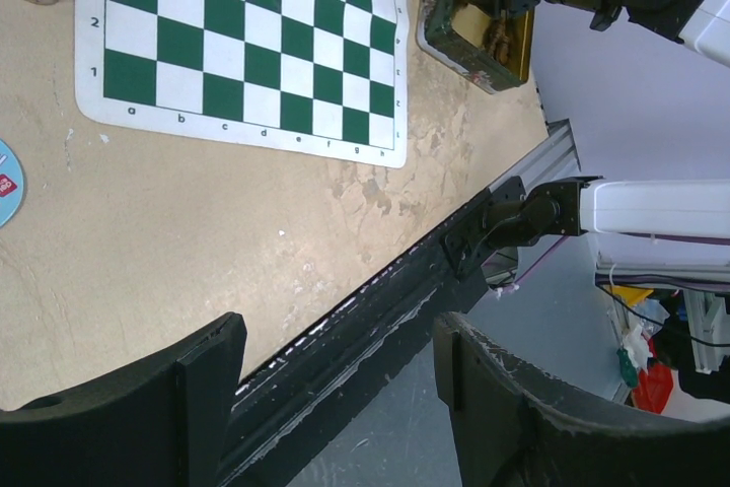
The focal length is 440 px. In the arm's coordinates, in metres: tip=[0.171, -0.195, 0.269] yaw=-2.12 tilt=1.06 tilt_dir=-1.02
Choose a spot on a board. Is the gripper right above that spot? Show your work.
Board: pixel (267, 73)
Spot straight below the gripper: (154, 292)
Error right in the image ≈ 0.089 m
Error up in the image ≈ 0.202 m
Image right, in the arm's axes = (cos(yaw), sin(yaw)) = (cos(-2.12), sin(-2.12)) = (-0.522, -0.853)
Image up, in the arm's axes = (-sin(yaw), cos(yaw)) = (0.853, -0.522)
Move = error right × image right + error up × image up = 0.089 × (-0.522, -0.853) + 0.202 × (0.853, -0.522) = (0.126, -0.181) m
Target = tip + move = (0.171, -0.195) + (0.126, -0.181) = (0.297, -0.376) m
Length of the move = √(0.126² + (-0.181)²) = 0.221 m
Lined up (within 0.02 m)? 0.221 ≥ 0.02, so no
